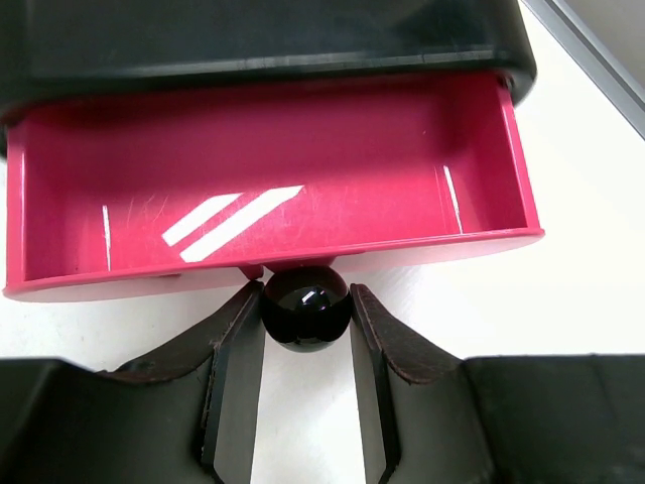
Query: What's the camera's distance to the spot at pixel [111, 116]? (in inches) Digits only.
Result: 6.0
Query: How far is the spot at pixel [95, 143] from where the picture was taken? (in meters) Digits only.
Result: 0.153
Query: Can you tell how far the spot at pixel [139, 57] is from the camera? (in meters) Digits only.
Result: 0.117
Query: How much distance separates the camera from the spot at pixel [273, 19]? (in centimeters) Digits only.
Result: 12.3
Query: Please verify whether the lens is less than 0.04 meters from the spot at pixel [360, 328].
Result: No
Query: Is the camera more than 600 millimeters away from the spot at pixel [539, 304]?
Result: No
